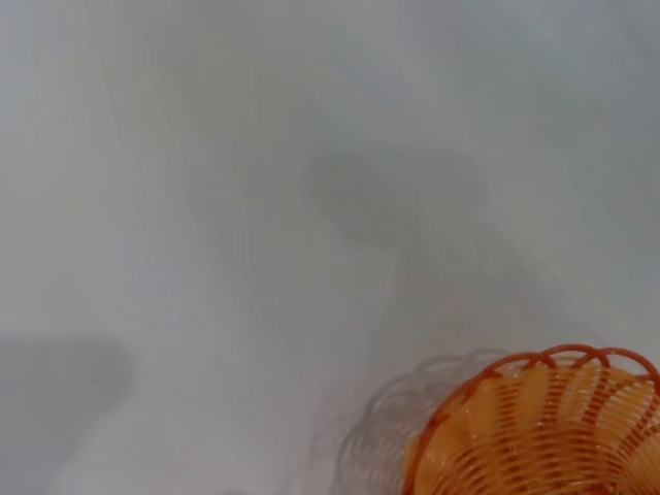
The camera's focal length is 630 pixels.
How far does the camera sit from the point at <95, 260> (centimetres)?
27.8 centimetres

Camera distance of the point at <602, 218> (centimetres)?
40.0 centimetres

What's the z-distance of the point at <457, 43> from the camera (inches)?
16.5 inches

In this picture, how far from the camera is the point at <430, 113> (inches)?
15.2 inches

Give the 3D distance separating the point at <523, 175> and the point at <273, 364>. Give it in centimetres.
20.5 centimetres

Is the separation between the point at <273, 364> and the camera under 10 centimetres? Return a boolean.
false

